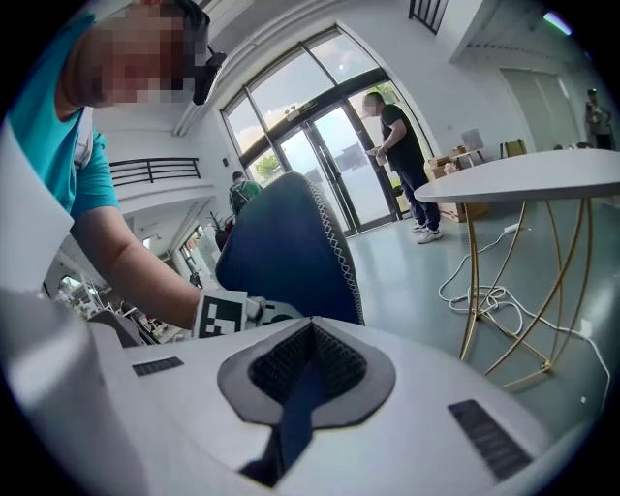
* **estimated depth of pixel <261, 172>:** 2.97 m.
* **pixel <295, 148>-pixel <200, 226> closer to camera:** Pixel <295, 148>.
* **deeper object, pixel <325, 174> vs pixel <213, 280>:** Pixel <213, 280>.
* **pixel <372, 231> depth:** 2.54 m.
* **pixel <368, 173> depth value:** 2.30 m.
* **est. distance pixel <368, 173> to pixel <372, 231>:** 1.01 m.
